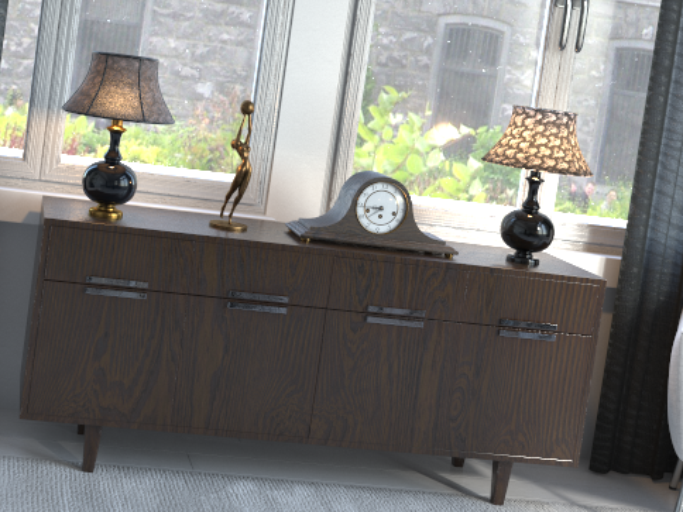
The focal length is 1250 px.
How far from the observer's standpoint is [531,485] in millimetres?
3526

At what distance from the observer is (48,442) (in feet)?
10.5

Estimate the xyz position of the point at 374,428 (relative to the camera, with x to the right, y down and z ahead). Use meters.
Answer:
(0.08, 0.42, 3.15)

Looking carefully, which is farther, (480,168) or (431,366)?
(480,168)

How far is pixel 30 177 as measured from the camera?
3303mm

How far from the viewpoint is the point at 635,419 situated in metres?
3.73

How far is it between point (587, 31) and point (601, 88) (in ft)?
0.55

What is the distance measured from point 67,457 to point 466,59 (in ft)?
5.08

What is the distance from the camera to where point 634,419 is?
12.2 feet

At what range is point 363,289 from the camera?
3.07 m

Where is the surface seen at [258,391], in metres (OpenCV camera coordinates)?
(-0.20, 0.32, 3.06)

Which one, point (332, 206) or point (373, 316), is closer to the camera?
point (373, 316)

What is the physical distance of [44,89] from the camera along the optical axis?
3269 millimetres

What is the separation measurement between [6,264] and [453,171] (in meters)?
1.29

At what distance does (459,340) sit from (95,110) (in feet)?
3.46

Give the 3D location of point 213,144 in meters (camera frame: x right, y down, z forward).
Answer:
(-0.35, -0.31, 3.44)

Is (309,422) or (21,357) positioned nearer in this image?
(309,422)

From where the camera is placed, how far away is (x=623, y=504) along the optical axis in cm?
351

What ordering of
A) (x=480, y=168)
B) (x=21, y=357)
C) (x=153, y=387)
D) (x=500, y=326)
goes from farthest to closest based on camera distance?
(x=480, y=168), (x=21, y=357), (x=500, y=326), (x=153, y=387)

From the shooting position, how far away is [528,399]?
3.24 meters

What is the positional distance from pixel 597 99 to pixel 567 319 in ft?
2.58

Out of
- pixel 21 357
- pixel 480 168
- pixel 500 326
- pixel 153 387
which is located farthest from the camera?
pixel 480 168

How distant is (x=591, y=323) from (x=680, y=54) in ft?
2.83
